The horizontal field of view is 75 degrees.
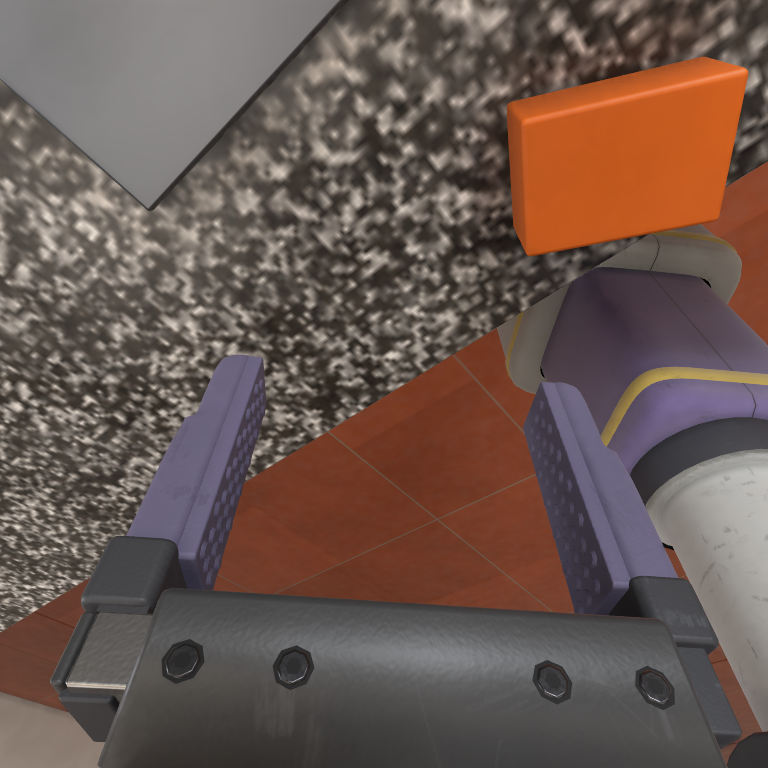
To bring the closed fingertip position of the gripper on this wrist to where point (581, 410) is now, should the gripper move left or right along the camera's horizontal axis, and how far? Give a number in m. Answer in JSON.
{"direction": "right", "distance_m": 0.042}

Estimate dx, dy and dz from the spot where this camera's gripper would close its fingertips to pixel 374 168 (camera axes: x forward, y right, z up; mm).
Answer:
(73, -8, 90)

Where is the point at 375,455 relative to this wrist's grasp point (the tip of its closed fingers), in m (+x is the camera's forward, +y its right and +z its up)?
(1.593, -0.033, -0.243)

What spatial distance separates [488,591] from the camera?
229.3 cm

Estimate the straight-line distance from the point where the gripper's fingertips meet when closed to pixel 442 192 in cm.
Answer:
11.6

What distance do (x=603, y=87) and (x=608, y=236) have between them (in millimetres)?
50

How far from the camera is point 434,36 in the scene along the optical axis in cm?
17.5

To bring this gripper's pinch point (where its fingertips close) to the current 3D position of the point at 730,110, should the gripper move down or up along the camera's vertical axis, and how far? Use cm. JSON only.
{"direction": "up", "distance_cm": 9.1}

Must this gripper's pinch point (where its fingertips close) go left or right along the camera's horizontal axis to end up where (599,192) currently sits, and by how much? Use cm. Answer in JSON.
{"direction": "right", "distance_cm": 7.3}

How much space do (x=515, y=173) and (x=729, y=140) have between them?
0.228 ft

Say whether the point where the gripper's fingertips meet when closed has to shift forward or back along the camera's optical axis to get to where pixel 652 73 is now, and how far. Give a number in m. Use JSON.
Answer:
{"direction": "forward", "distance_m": 0.043}

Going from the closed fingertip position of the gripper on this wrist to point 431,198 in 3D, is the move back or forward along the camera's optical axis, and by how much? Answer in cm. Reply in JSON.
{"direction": "forward", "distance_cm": 8.1}

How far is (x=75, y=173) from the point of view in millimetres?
207

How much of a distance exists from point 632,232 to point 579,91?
2.10 inches

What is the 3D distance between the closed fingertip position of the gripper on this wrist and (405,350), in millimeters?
133

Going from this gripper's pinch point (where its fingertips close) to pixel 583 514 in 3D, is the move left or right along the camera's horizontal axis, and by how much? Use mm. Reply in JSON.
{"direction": "right", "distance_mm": 35}

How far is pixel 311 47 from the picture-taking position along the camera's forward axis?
7.00 inches

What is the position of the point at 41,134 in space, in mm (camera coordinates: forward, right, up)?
(197, -135, 98)

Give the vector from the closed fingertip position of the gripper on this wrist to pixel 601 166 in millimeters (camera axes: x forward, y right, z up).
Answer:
(43, 71, 78)

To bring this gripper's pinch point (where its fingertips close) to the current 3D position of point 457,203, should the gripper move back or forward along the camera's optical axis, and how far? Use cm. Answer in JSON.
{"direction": "forward", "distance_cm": 8.2}
